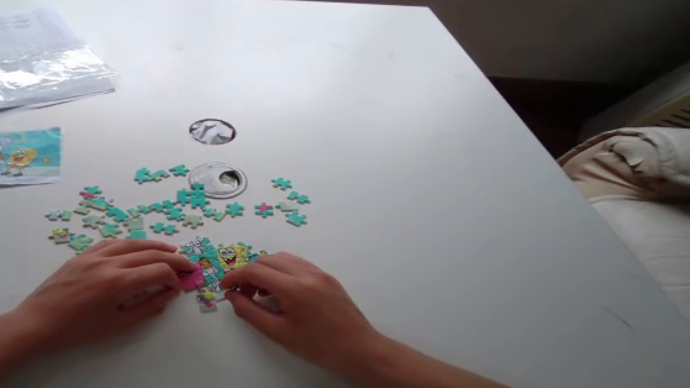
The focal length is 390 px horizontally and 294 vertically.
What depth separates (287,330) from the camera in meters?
0.292

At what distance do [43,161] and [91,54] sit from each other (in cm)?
25.7

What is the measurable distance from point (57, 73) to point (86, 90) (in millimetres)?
57

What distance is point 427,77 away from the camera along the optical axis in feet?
2.348

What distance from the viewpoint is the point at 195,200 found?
39.6 centimetres

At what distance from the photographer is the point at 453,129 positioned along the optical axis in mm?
645

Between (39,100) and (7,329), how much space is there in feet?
1.266

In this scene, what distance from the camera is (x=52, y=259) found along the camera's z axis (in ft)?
0.955

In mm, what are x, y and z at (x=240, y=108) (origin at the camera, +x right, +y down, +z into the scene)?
(-137, -154, 519)

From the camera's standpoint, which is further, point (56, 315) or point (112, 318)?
point (112, 318)

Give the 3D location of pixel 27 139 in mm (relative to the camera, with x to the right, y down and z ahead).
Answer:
(-364, -90, 364)

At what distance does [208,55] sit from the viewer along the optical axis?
1.909ft

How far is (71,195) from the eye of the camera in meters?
0.345

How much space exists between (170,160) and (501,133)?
47.4 cm

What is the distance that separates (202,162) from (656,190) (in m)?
1.338

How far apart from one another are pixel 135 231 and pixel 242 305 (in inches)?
5.82

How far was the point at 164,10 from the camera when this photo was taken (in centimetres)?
61.6

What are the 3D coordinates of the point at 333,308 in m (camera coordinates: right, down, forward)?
(-0.009, 0.113, 0.299)

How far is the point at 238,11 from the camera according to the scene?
0.693 m
